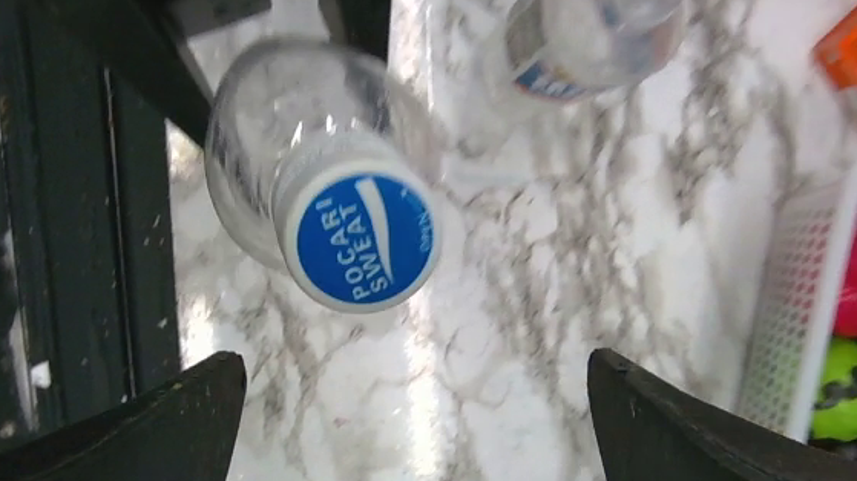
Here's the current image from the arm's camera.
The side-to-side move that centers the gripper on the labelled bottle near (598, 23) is 7.9 centimetres to the right.
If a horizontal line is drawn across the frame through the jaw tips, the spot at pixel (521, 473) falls below it.
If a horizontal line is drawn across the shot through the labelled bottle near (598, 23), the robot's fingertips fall below it.
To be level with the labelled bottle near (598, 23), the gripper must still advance 18.0 centimetres.
